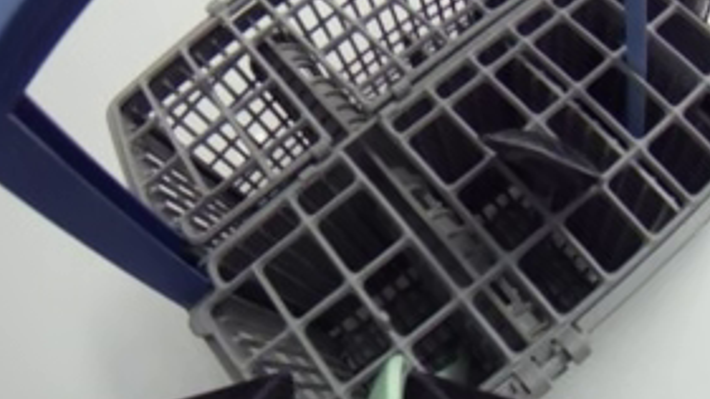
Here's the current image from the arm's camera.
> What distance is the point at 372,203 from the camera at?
I'd say 144mm.
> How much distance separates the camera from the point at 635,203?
Maybe 128mm.
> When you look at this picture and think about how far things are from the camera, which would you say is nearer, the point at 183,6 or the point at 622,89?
Closer: the point at 622,89
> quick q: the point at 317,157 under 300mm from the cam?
yes
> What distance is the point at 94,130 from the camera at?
Estimated at 349mm.
